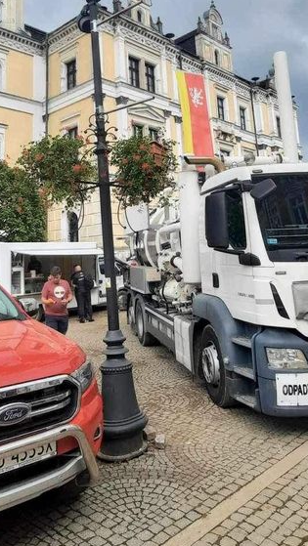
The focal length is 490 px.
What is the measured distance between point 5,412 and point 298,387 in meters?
2.84

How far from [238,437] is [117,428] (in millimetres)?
1300

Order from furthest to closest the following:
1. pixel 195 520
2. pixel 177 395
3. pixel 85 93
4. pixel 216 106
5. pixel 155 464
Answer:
pixel 216 106
pixel 85 93
pixel 177 395
pixel 155 464
pixel 195 520

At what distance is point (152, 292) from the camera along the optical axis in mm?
10171

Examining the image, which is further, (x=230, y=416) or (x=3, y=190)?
(x=3, y=190)

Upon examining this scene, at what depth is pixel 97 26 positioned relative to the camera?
518 cm

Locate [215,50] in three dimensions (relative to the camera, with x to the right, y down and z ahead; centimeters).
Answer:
(533, -1910, 3889)

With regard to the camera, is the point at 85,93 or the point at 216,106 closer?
the point at 85,93

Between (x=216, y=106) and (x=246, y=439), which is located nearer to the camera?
(x=246, y=439)

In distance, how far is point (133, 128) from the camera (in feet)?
96.2

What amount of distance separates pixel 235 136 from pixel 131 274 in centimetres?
3091

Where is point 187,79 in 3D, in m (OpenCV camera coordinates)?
(1.45, -8.37, 19.83)

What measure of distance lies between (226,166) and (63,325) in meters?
5.04

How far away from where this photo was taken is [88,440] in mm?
3689

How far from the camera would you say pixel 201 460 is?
193 inches

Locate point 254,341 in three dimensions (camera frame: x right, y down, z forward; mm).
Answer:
(987, 612, 5115)

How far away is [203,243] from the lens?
6887 mm

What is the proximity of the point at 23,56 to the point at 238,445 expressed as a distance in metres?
31.0

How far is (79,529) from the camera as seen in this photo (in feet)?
12.6

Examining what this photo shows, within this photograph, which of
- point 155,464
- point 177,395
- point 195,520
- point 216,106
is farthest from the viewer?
point 216,106

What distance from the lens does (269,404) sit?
5052mm

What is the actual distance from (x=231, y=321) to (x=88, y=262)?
13.5m

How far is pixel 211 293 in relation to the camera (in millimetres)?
6419
